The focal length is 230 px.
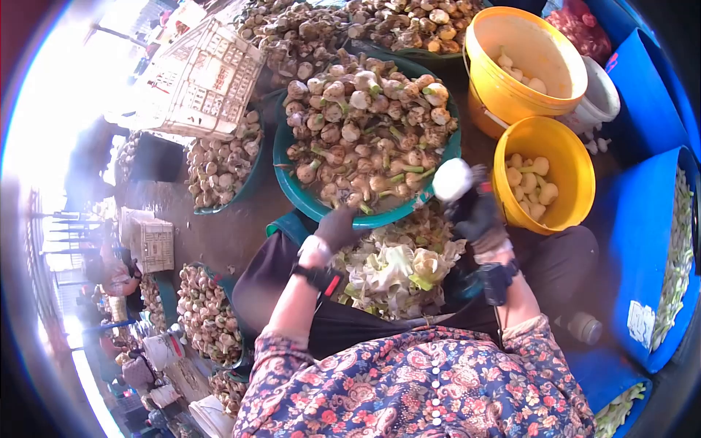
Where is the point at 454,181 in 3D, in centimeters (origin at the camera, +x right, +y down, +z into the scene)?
(12.8, -6.4, 30.7)

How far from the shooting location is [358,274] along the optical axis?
23.15 inches

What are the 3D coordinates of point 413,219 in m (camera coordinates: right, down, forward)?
(0.129, -0.017, 0.609)

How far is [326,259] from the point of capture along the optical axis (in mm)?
384

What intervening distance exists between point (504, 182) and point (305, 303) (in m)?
0.440

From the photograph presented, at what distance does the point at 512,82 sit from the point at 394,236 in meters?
0.475

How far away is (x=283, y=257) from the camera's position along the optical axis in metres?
0.503

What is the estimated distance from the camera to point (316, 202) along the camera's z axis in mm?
657

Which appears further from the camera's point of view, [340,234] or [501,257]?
[340,234]

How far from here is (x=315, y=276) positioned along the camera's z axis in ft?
1.227

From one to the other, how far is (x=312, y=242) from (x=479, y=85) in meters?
0.519

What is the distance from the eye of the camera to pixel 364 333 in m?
0.489

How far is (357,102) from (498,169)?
0.368m

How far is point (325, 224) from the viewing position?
16.67 inches

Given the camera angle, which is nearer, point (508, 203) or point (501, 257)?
point (501, 257)

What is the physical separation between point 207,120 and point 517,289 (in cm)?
82.6

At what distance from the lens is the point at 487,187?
32.5cm

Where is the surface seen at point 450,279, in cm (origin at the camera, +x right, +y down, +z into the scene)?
(23.0, 14.9, 58.1)

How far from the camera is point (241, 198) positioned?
0.921 metres

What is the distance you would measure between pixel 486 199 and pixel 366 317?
368 mm
